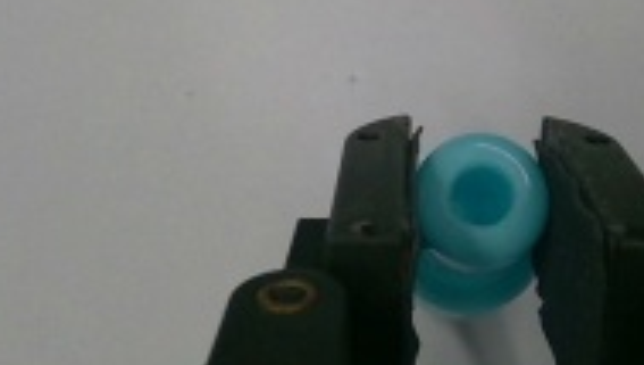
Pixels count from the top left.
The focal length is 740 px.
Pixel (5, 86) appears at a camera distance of 160 mm.
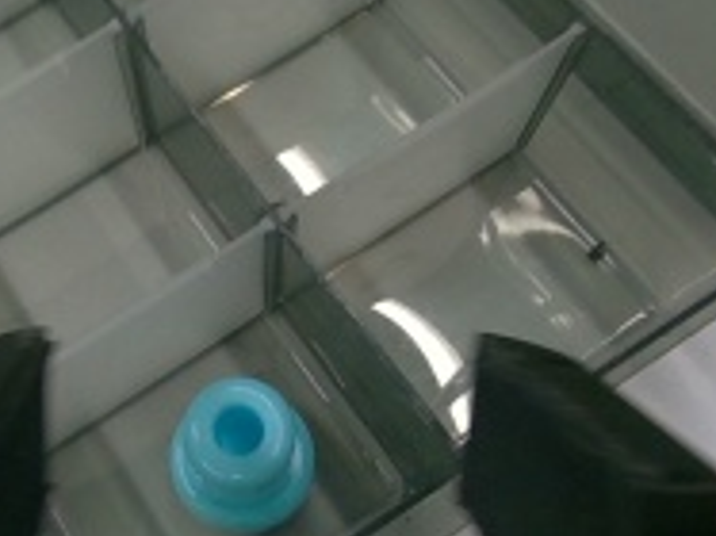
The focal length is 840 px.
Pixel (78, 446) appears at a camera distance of 158 mm.
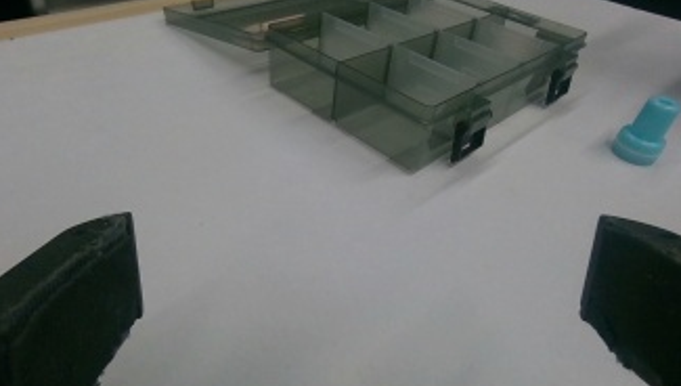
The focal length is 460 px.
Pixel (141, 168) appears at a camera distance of 232 mm.
